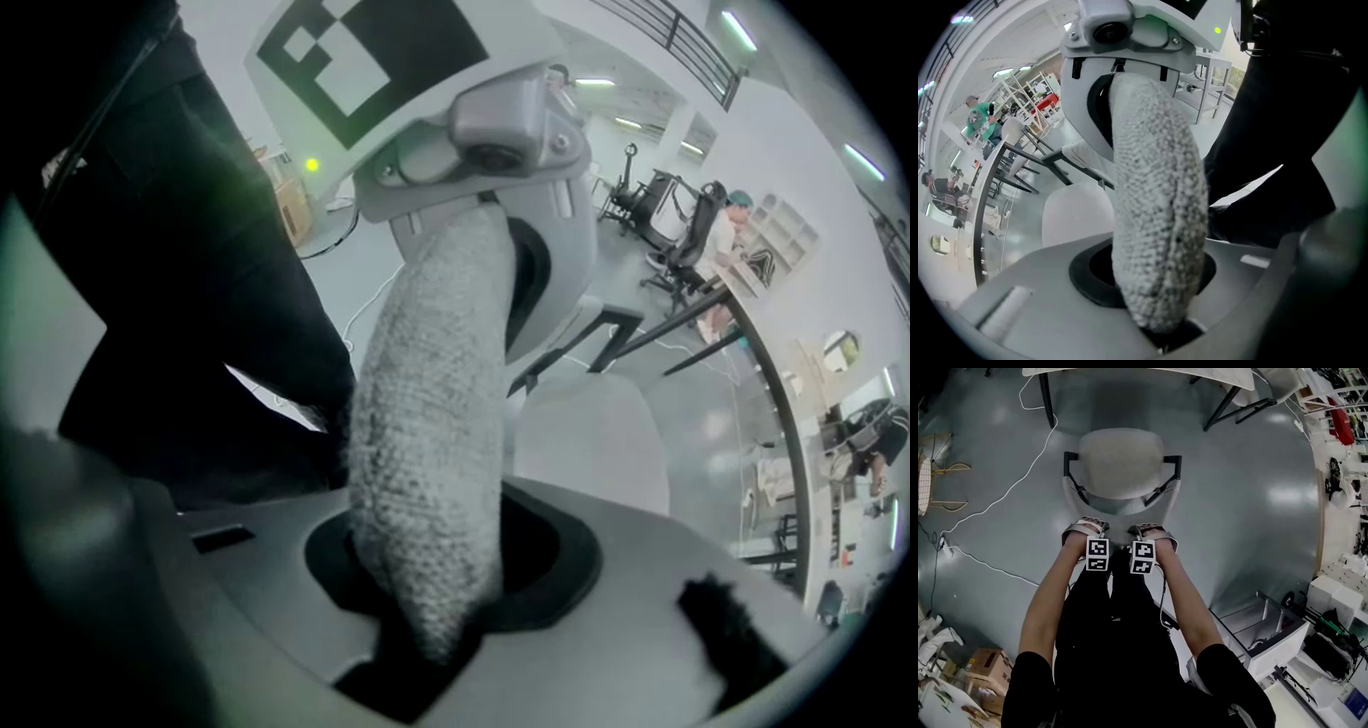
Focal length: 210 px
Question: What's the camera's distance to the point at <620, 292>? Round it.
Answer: Depth: 1.5 m.

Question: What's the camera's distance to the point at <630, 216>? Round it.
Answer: Depth: 2.2 m.

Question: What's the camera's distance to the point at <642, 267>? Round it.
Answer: Depth: 1.8 m.

